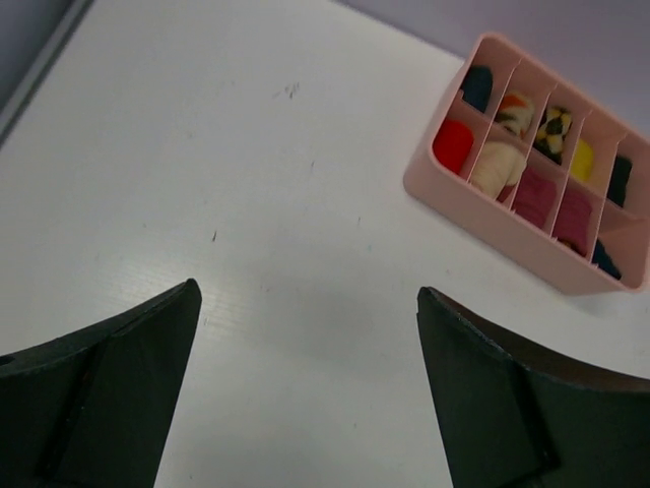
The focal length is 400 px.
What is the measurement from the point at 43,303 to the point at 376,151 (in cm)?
38.6

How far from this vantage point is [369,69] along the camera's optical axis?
1.764ft

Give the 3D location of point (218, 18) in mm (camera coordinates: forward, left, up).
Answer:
(495, 130, 281)

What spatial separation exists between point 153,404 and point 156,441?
0.012m

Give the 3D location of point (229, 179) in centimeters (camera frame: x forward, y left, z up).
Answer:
(44.1, 10.3, 7.4)

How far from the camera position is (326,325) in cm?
42.6

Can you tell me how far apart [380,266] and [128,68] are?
0.356 metres

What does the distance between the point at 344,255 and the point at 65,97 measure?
13.26 inches

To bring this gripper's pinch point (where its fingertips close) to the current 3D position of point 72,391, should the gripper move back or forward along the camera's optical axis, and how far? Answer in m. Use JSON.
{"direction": "back", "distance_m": 0.072}

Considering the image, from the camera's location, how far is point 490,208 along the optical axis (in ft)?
1.474

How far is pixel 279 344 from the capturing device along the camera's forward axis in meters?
0.408

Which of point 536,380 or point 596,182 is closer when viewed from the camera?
point 536,380

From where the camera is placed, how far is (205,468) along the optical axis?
0.361 m

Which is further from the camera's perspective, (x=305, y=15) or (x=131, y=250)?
(x=305, y=15)

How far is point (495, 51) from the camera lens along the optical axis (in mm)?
526

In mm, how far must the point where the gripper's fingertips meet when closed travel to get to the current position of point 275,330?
273

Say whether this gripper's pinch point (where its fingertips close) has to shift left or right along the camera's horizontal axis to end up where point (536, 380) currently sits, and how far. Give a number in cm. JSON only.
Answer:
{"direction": "right", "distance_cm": 4.2}

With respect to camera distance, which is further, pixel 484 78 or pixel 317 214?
pixel 484 78

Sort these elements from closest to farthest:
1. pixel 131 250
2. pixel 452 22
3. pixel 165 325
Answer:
pixel 165 325, pixel 131 250, pixel 452 22

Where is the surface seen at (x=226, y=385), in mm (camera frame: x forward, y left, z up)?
(385, 92, -131)

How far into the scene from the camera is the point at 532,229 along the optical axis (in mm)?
444

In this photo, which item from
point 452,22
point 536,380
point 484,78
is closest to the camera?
point 536,380

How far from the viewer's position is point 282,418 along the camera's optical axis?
390mm

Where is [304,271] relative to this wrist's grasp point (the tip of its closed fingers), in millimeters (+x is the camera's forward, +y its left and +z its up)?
(286, 15, -8)

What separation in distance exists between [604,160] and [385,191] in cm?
31.3

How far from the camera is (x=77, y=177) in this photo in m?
0.399

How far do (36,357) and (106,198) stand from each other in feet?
1.189
